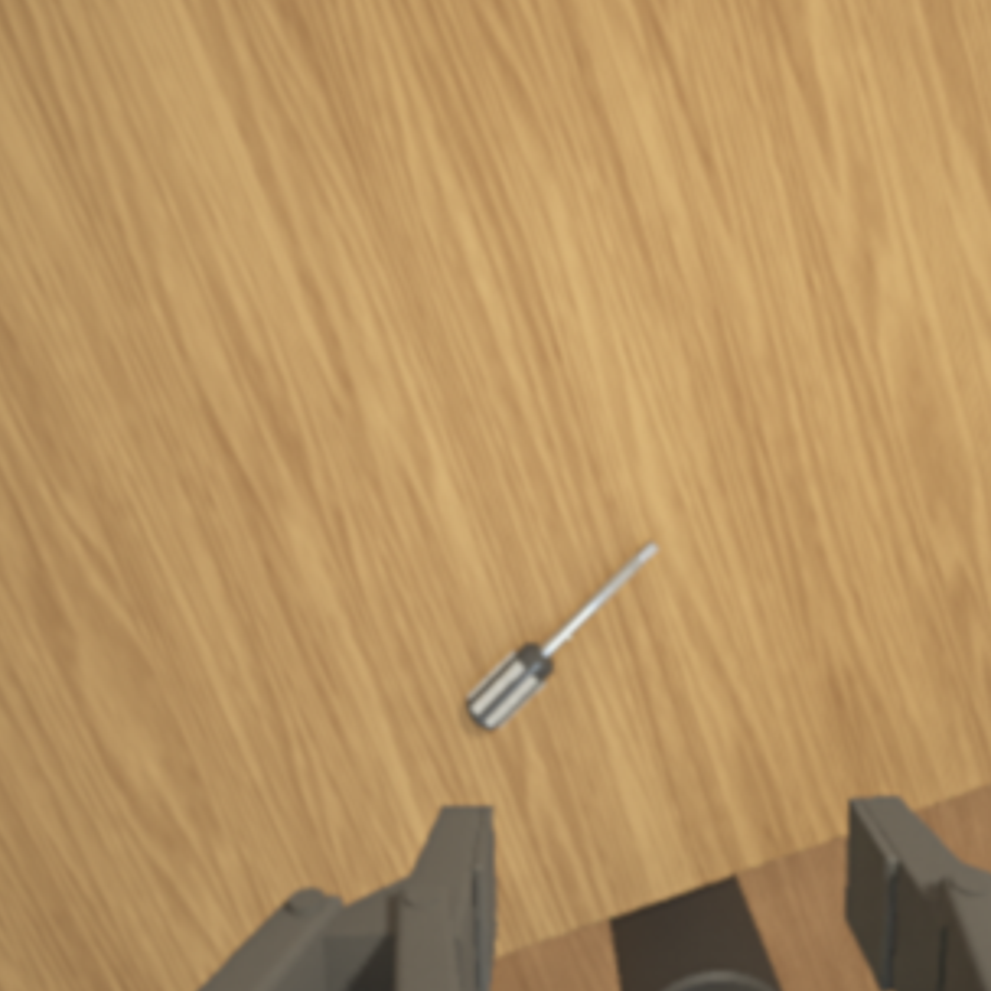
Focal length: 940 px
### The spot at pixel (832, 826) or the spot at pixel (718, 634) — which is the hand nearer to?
The spot at pixel (718, 634).

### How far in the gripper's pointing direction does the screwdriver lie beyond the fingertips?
Around 28.4 centimeters.

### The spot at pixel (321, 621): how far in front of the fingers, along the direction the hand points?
Around 29.8 centimeters.

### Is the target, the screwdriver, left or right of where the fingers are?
Left.

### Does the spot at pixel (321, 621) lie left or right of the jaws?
Left.

